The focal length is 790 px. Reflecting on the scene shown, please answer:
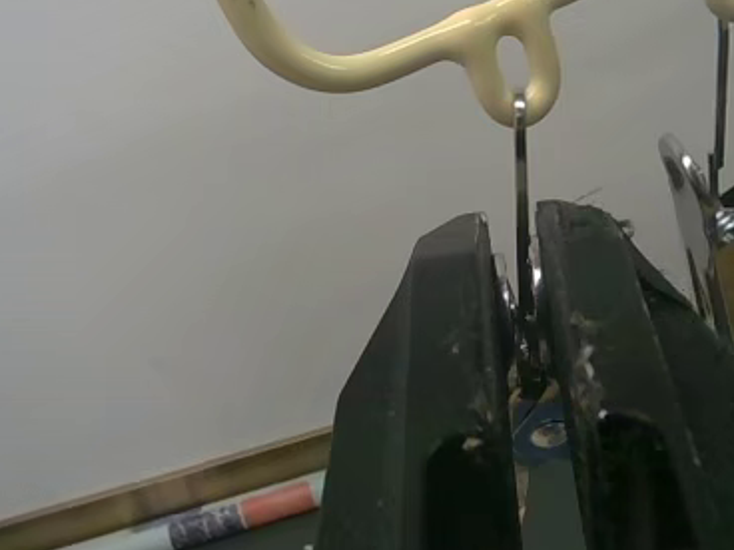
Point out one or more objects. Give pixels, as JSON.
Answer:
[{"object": "end clip", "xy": [521, 146]}]

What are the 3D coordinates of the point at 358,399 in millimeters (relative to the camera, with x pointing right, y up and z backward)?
(-1, -12, -76)

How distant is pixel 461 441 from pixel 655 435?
0.016 metres

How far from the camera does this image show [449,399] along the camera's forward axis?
0.070 metres

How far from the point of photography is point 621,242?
0.086 m

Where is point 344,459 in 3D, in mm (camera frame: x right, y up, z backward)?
(-2, -16, -71)

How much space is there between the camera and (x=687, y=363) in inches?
2.77

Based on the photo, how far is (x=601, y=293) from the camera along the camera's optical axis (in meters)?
0.077

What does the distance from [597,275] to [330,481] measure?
0.033 meters

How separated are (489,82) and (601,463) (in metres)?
0.066

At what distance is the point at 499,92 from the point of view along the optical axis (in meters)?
0.115

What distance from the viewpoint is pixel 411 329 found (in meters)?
0.079

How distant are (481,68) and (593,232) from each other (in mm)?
36

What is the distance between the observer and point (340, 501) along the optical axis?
6.8 centimetres

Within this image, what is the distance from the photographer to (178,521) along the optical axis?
102.2 centimetres
